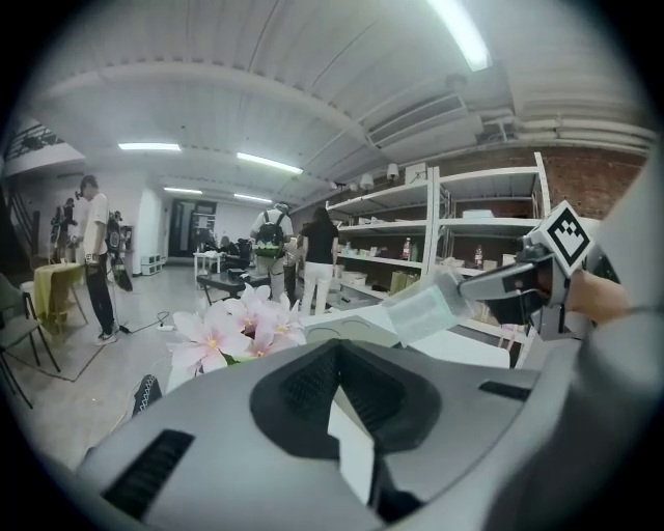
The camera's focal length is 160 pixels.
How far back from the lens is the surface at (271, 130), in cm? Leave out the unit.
195.3
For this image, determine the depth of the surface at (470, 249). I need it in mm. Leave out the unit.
1473
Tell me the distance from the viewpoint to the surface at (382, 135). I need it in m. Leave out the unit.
1.695
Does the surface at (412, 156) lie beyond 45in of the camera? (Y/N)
Y
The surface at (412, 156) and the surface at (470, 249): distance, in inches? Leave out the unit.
61.8
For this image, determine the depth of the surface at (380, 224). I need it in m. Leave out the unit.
1.870
